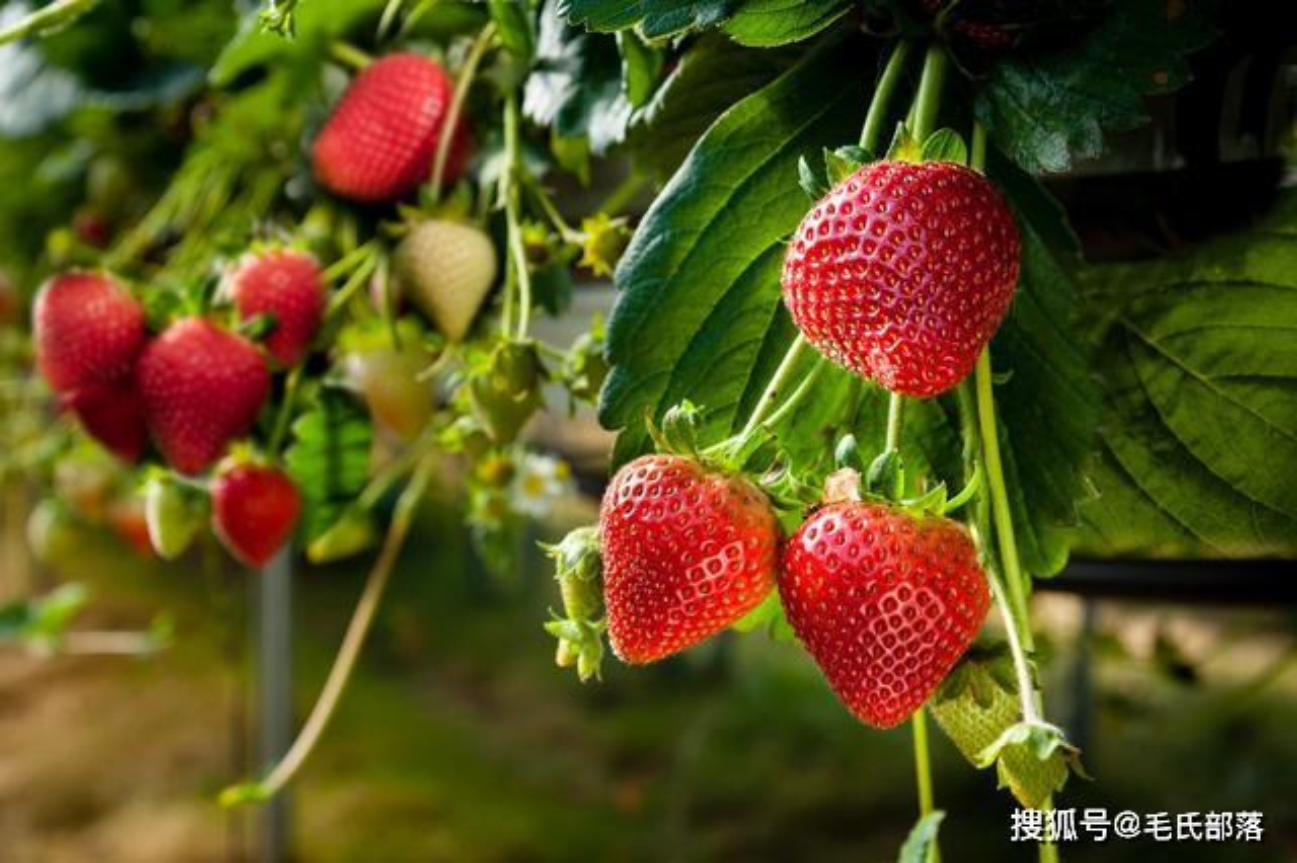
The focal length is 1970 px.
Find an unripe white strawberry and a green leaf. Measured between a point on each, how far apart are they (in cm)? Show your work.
Unripe white strawberry: at (446, 272), depth ≈ 43.9 cm
Green leaf: at (722, 254), depth ≈ 35.1 cm
Difference across the image ≈ 5.8 cm
Depth difference = 43.9 - 35.1 = 8.8 cm
Distance = √(difference across the image² + depth difference²) = √(5.8² + 8.8²) = 10.5 cm
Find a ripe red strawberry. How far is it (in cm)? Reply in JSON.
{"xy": [904, 272], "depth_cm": 30.5}
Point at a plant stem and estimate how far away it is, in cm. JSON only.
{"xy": [347, 643], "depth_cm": 57.6}
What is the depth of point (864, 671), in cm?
31.7
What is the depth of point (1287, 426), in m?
0.37
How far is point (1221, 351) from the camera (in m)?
0.38
